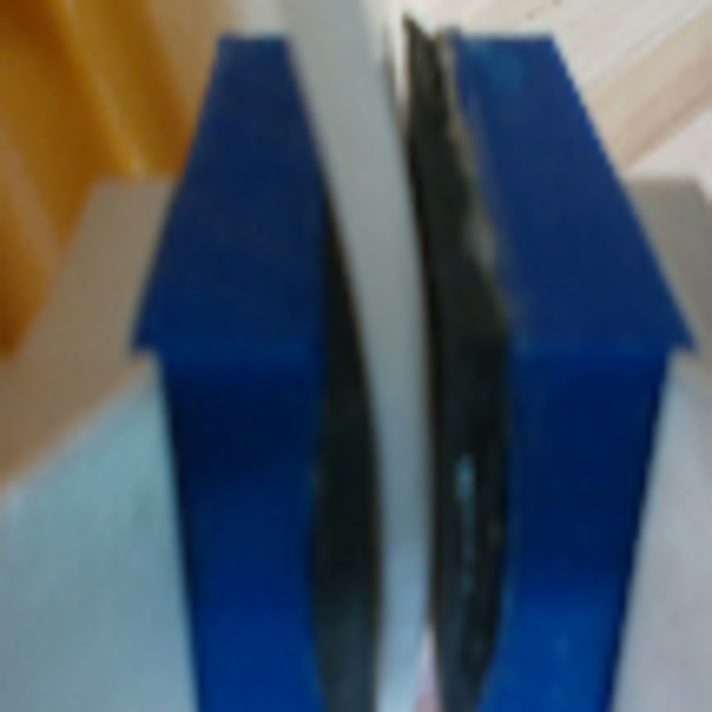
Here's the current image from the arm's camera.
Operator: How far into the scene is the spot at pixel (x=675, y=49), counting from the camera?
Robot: Around 0.315 m.
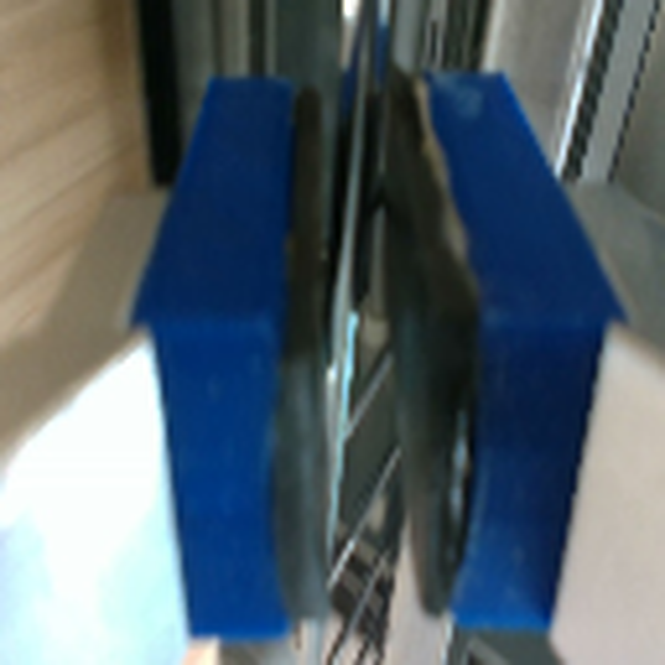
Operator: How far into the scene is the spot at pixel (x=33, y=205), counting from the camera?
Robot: Around 0.166 m.
